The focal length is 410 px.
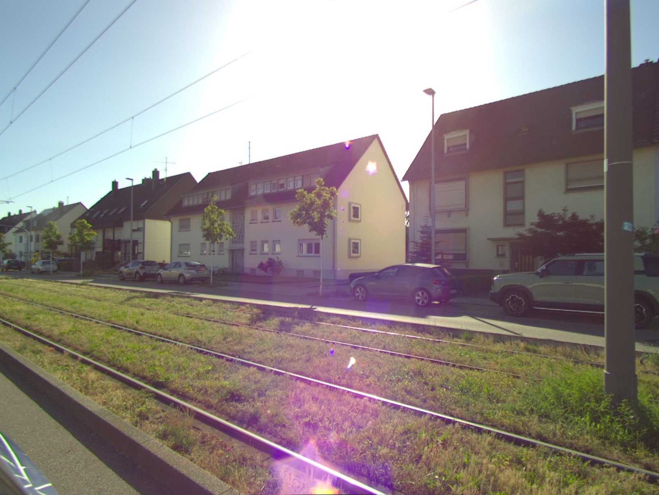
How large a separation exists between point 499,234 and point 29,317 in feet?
66.6

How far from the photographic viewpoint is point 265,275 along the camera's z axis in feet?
114

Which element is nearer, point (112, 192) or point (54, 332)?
point (54, 332)

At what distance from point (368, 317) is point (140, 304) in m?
8.22

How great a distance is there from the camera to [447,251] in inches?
926

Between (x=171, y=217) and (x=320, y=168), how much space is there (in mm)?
20381

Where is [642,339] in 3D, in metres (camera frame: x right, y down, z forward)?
(6.61, 1.88, 8.57)

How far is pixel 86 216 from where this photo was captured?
6479cm

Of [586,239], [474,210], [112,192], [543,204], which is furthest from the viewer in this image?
[112,192]

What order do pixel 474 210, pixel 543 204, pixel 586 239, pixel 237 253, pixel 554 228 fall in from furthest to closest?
pixel 237 253, pixel 474 210, pixel 543 204, pixel 554 228, pixel 586 239

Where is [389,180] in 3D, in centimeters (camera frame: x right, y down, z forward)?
(512, -553, 3504)

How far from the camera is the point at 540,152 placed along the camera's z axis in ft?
67.4

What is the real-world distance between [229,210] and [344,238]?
40.6ft

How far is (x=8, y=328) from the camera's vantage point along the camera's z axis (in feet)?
30.3

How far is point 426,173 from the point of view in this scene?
24.6 m

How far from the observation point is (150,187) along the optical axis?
59213 mm

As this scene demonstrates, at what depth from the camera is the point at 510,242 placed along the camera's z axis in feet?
69.4

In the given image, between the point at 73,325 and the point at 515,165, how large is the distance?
1990cm

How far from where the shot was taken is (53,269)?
44.8 m

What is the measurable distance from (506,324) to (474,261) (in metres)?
12.5

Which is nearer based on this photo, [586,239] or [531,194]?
[586,239]

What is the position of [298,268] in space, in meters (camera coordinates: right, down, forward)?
(-2.39, 1.61, 32.08)
